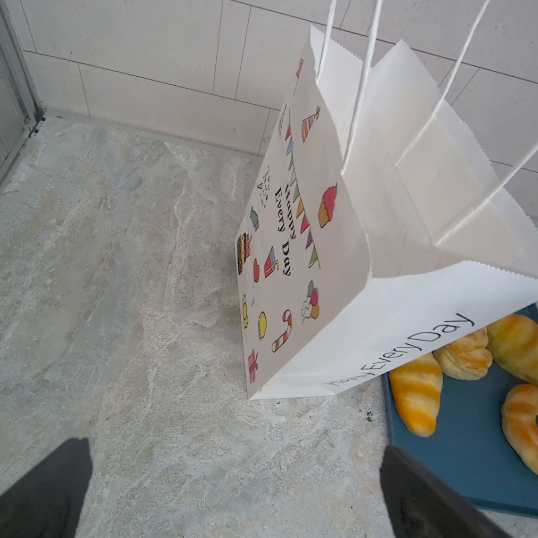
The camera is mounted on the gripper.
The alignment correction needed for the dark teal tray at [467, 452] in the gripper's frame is 0.285 m to the right and 0.270 m down.
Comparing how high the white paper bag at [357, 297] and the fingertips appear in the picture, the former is higher.
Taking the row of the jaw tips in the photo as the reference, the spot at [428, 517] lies below it.
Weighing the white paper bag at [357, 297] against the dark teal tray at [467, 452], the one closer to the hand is the white paper bag.
